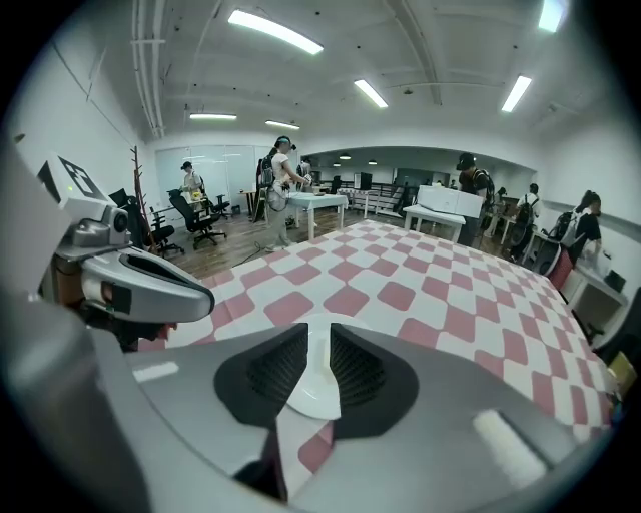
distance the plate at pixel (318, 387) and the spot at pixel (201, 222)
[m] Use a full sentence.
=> A string stretched from the plate at pixel (318, 387) to the spot at pixel (201, 222) would measure 2.95 m.
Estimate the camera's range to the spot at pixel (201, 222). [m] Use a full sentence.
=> By my estimate, the spot at pixel (201, 222) is 2.19 m from the camera.
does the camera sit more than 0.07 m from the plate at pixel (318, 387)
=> Yes.
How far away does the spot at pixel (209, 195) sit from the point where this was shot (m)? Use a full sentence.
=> Seen from the camera, the spot at pixel (209, 195) lies at a depth of 4.10 m.
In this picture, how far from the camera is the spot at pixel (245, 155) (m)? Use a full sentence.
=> The spot at pixel (245, 155) appears at a camera distance of 4.36 m.
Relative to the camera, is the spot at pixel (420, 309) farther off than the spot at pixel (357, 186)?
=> No.
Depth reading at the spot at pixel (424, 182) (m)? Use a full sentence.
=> The camera is separated from the spot at pixel (424, 182) by 4.47 m.
